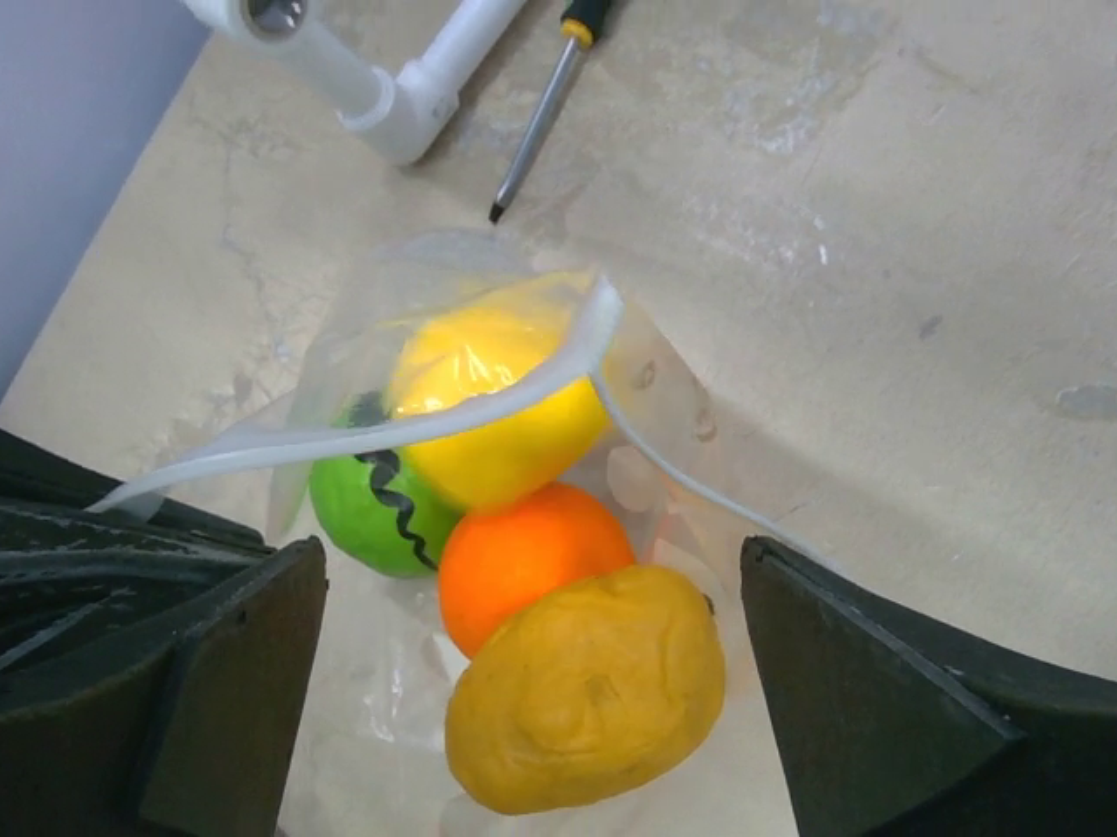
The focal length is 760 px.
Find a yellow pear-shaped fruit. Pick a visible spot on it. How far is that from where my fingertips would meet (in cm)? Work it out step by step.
Where the fingertips would meet: at (532, 563), depth ≈ 14.8 cm
Yellow pear-shaped fruit: at (587, 698), depth ≈ 19.4 cm
Ahead = object depth - fingertip depth = 19.4 - 14.8 = 4.6 cm
Right of the fingertips ≈ 1.3 cm
Down from the fingertips ≈ 4.3 cm
Total distance = √(ahead² + right² + down²) = √(4.6² + 1.3² + 4.3²) = 6.4 cm
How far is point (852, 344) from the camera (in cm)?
31.4
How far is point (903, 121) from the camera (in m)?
0.320
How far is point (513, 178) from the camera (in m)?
0.383
